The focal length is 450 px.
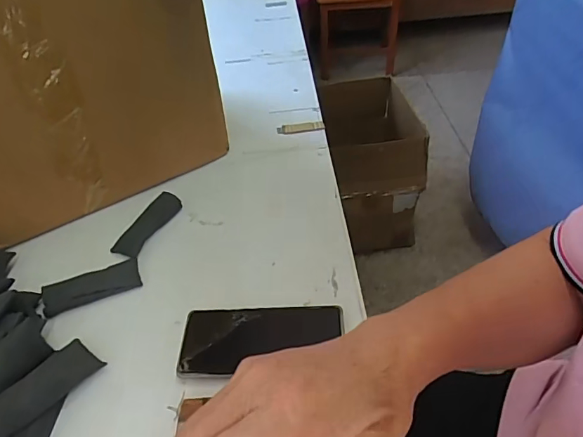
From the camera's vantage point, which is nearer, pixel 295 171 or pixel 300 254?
pixel 300 254

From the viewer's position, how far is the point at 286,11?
1.11m

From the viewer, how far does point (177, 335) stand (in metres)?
0.47

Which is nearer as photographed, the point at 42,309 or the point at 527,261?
the point at 527,261

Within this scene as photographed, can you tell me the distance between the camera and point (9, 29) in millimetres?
443

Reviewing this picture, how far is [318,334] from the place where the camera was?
453 millimetres

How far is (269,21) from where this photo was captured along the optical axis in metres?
1.09

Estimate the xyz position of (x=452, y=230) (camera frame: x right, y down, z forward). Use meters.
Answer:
(0.594, 0.043, 1.663)

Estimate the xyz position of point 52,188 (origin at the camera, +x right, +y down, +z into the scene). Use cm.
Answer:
(-30.3, -3.8, 57.1)

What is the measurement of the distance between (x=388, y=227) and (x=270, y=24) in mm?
714

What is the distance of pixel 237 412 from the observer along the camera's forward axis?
185 millimetres

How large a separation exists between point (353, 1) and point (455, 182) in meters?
0.92

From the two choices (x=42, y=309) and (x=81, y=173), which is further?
(x=81, y=173)

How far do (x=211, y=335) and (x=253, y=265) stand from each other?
104 mm

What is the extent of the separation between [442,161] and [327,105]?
0.61 meters

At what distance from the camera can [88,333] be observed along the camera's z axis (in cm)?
46.4

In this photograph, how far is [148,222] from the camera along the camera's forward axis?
23.04 inches

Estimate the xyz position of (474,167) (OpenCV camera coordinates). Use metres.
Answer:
(0.633, -0.176, 1.561)

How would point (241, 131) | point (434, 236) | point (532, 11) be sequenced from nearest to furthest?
point (241, 131)
point (532, 11)
point (434, 236)

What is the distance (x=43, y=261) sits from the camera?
575 mm

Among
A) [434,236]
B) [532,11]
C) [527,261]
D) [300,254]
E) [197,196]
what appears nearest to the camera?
[527,261]

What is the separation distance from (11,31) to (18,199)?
204 millimetres

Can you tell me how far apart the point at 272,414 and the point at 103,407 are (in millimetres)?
309
